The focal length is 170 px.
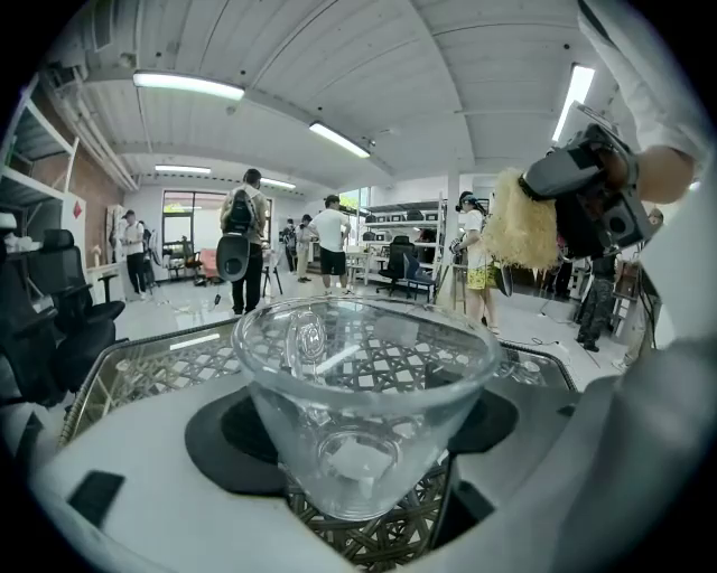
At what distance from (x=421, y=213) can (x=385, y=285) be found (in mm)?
1777

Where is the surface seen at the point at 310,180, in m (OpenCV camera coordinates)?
(-1.277, -2.788, 3.974)

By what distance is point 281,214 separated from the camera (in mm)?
5097

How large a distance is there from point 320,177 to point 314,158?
1.02m

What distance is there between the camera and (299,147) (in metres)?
2.61

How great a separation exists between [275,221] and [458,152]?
5.35m

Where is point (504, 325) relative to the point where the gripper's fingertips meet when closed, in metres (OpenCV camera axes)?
(2.055, 0.510, 1.818)

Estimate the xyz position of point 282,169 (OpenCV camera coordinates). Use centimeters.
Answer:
(-182.5, -278.9, 338.3)

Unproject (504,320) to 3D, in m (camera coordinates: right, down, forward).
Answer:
(2.212, 0.536, 2.075)

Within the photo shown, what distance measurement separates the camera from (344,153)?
2.90 m

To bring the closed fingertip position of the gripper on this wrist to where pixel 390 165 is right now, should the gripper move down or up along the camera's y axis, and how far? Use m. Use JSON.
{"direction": "up", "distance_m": 2.822}

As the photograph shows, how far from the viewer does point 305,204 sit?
544.8cm

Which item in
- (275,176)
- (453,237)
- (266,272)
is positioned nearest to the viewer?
(266,272)

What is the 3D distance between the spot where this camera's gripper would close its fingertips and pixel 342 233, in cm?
259.2

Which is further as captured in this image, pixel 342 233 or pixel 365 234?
pixel 365 234

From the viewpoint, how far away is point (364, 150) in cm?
236.1

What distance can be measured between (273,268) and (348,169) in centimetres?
297.3

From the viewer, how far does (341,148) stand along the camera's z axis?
270.0 centimetres

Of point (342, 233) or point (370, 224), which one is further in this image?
point (370, 224)

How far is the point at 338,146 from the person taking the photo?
8.633ft

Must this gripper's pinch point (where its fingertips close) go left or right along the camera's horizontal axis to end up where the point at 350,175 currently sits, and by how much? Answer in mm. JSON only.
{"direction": "left", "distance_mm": 240}

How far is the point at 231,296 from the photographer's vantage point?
252.8cm

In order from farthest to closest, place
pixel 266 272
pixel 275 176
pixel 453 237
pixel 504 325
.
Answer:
pixel 275 176 → pixel 453 237 → pixel 266 272 → pixel 504 325

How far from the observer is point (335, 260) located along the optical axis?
2574 millimetres

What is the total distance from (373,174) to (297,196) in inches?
113.67

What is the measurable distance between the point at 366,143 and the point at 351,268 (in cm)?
257.9

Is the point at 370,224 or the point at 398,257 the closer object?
the point at 398,257
